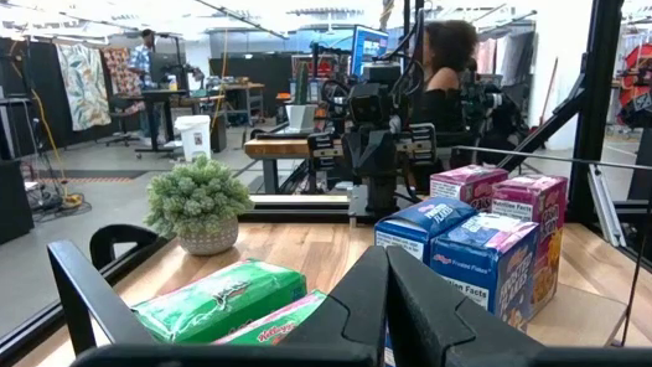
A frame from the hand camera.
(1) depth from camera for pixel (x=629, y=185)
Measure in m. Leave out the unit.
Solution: 3.293
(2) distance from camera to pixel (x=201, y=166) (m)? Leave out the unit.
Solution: 0.629
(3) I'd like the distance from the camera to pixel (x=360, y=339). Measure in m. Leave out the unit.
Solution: 0.058
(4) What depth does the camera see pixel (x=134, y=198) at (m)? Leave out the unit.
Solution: 4.100
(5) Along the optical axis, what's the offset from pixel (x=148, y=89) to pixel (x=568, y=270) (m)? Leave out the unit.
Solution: -4.861
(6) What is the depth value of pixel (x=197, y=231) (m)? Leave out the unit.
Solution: 0.589
